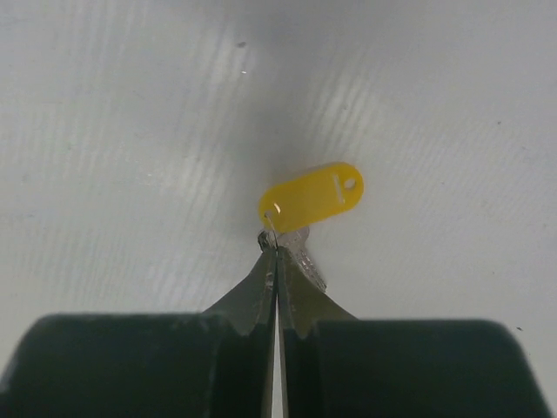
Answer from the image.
From where this photo was taken, how far away is the yellow-capped key located at (312, 198)? -> About 15.3 cm from the camera.
From where this photo was taken, how far away is the point at (282, 57)? -> About 13.1 cm from the camera.
From where this photo was taken, how far away is the point at (474, 158)? -> About 15.0 cm from the camera.
From where this photo was taken, how far away is the point at (314, 310)? -> About 8.0 cm from the camera.
From where this photo was taken, how far away is the point at (399, 50)? -> About 13.1 cm from the camera.
